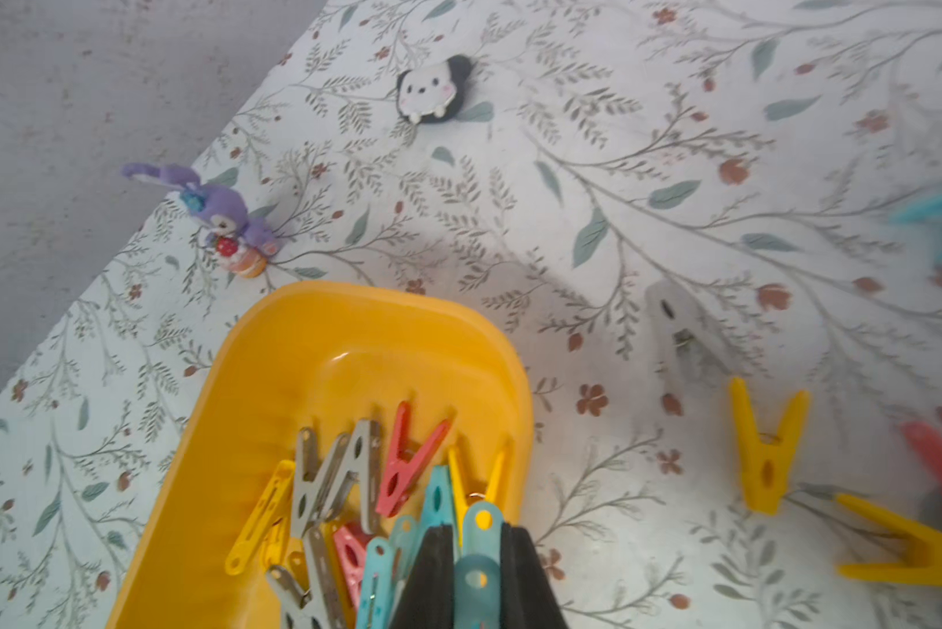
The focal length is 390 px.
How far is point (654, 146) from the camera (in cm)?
24.5
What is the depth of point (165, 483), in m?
0.18
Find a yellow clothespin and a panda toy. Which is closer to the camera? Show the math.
Yellow clothespin: pixel (764, 457), depth ≈ 17.4 cm
Panda toy: pixel (428, 87), depth ≈ 27.5 cm
Compare the depths: 17.4 < 27.5
Answer: yellow clothespin
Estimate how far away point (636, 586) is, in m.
0.18
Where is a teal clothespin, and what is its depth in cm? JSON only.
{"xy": [482, 582], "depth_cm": 8.1}
